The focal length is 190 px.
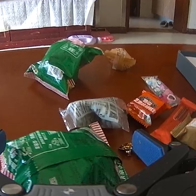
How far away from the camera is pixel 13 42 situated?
1797 millimetres

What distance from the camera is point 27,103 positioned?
0.314 metres

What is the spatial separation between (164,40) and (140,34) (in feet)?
1.083

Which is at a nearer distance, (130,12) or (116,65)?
(116,65)

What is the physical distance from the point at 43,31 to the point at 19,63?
151.7cm

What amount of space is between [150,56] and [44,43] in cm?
159.5

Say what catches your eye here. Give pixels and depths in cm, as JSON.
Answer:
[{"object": "long orange bar", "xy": [174, 120], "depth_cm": 27.3}, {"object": "grey printed pouch", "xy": [96, 112], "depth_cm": 25.7}, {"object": "tan wrapped snack", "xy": [121, 59], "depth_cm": 41.0}, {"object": "brown pouch", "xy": [195, 133], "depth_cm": 23.5}, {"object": "orange packet", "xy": [144, 106], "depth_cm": 28.9}, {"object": "small gold candy", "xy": [126, 147], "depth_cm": 24.2}]

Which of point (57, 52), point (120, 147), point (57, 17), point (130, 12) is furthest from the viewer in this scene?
point (130, 12)

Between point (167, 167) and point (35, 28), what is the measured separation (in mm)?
1949

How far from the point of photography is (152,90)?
0.364m

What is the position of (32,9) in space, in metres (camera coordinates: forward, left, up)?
(1.649, 0.604, 0.837)

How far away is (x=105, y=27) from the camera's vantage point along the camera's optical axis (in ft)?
7.641

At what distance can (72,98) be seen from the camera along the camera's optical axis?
334 millimetres

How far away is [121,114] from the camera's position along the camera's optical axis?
267 millimetres

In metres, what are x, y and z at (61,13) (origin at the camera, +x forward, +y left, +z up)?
(1.742, 0.334, 0.811)

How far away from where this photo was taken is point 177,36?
96.92 inches

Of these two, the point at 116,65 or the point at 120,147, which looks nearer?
the point at 120,147

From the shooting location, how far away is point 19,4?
1577 mm
